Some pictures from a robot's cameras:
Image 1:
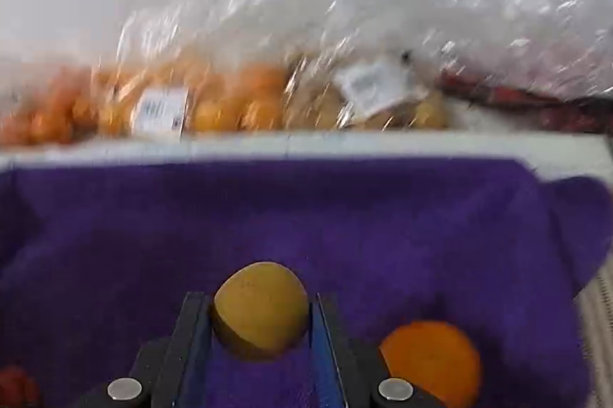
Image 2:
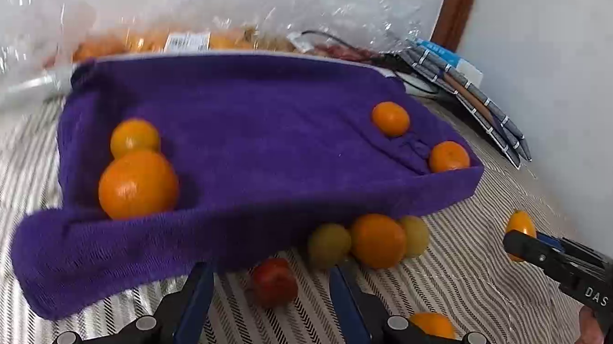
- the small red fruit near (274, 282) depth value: 12 cm
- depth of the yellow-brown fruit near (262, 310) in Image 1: 11 cm
